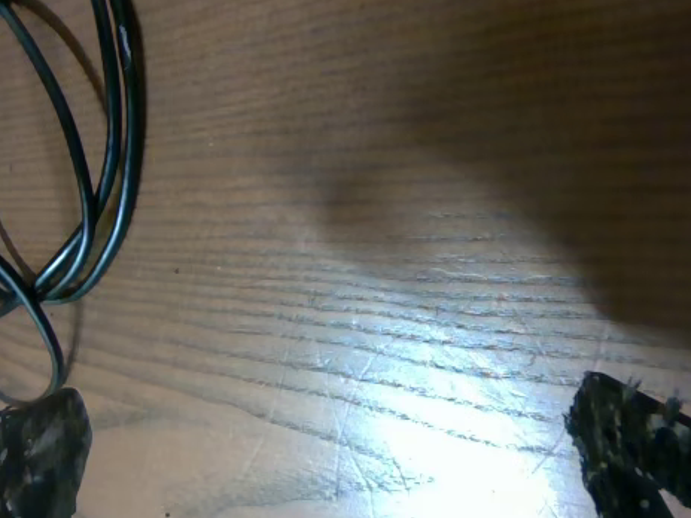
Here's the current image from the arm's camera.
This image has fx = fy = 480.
Seen from the camera, the spot at (180, 229) lies at a depth of 16 cm.
The depth of the spot at (180, 119) exceeds that of the spot at (602, 188) by 4 cm.
The nearer to the camera, of the spot at (183, 283) and the spot at (666, 88), is the spot at (666, 88).
By my estimate, the spot at (588, 460) is 9 cm from the camera.
